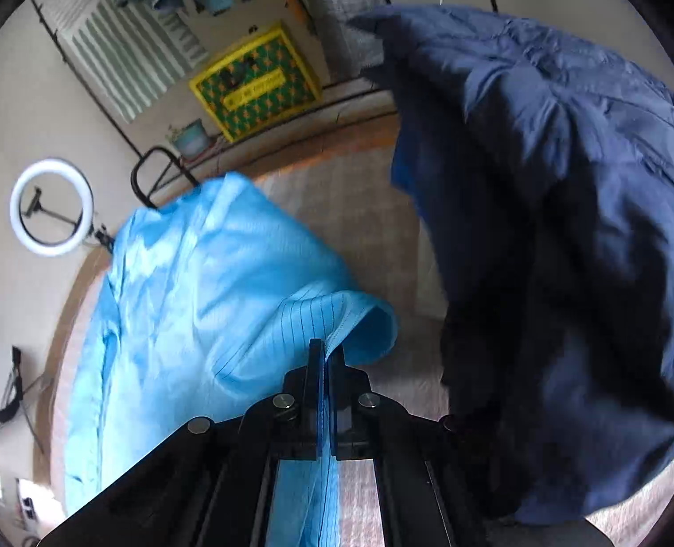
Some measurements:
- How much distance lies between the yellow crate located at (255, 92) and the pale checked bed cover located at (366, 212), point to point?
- That's roughly 0.682 m.
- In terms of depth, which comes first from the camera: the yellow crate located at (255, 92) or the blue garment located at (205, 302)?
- The blue garment is the nearer one.
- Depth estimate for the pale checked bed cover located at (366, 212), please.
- 0.240 m, roughly.
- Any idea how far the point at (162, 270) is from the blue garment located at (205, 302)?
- ~0.130 m
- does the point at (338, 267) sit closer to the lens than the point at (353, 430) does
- No.
